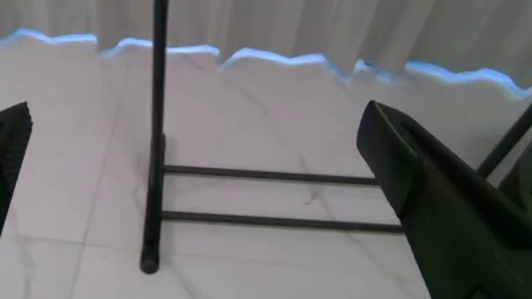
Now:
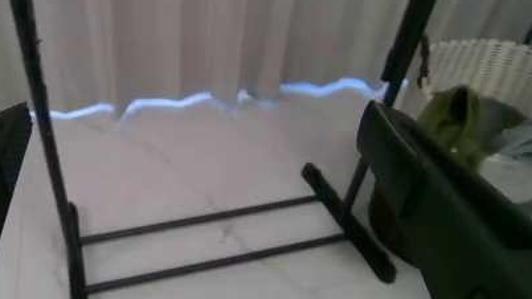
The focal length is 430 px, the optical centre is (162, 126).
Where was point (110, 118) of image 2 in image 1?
[214, 61]
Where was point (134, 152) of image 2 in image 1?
[231, 99]
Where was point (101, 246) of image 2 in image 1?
[182, 178]
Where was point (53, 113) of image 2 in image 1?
hidden
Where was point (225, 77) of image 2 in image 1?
[346, 43]
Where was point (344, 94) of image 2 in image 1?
[480, 86]
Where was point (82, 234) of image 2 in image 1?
[167, 163]
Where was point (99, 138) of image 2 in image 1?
[199, 78]
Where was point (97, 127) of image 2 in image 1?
[200, 67]
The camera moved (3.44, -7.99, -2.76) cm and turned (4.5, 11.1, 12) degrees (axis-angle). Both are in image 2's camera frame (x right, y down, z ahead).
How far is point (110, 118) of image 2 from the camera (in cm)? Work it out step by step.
Match in image 1: (214, 61)
Lens distortion: small
Corrected for the turn = (214, 61) rotated by (-4.5, -11.1, -12) degrees = (120, 95)
Disparity in y = 95 − 118 = -23 px
Pixels from centre = 95 − 126 = -31 px
Depth = (focal length × move down − pixels from centre × move ahead) ÷ disparity = (430 × (-7.99) − (-31) × (-2.76)) ÷ (-23) = (-3435.7 − 85.56) ÷ (-23) = -3521.26 ÷ (-23) = 153.1 cm
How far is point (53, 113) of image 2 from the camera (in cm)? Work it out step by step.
Match in image 1: hidden, so can't triangulate
Depth ≈ 153.4 cm
